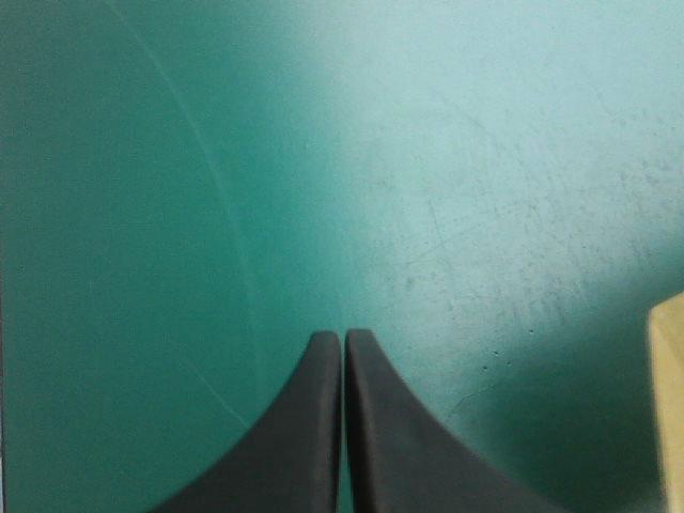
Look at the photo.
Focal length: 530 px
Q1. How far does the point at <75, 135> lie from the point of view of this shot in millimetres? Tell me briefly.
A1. The depth is 432 mm.

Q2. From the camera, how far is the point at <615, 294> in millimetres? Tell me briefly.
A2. Close to 374 mm.

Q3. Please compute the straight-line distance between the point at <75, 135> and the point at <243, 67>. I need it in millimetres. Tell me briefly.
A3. I get 146 mm.

